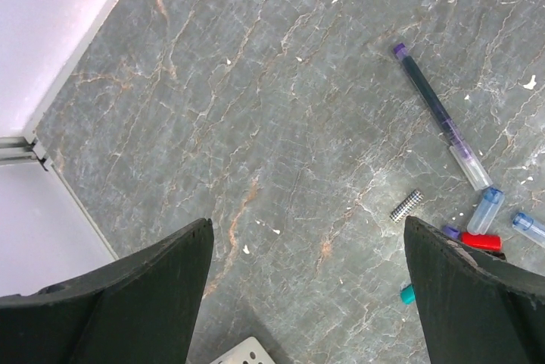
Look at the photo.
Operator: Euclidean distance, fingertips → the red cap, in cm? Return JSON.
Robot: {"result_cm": 20.2}
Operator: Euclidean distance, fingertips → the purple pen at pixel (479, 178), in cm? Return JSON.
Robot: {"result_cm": 19.0}
